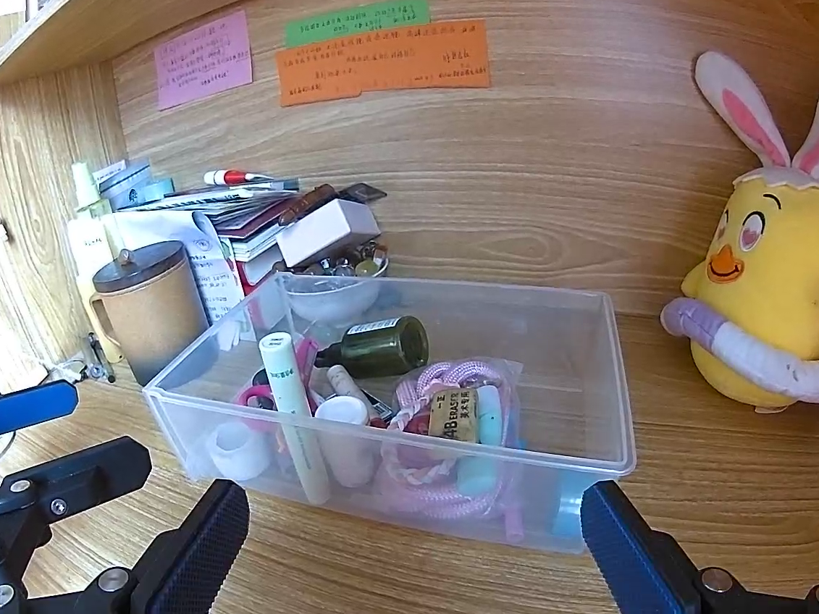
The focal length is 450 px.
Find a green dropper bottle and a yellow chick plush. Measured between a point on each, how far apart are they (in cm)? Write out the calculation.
Green dropper bottle: at (394, 346), depth ≈ 29.8 cm
Yellow chick plush: at (765, 310), depth ≈ 21.3 cm
Offset in the image plane ≈ 23.2 cm
Depth offset = 29.8 - 21.3 = 8.5 cm
Total distance = sqrt(offset in the image plane^2 + depth offset^2) = sqrt(23.2^2 + 8.5^2) = 24.7 cm
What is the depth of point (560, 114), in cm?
31.9
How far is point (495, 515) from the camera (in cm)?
20.2
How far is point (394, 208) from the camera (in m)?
0.41
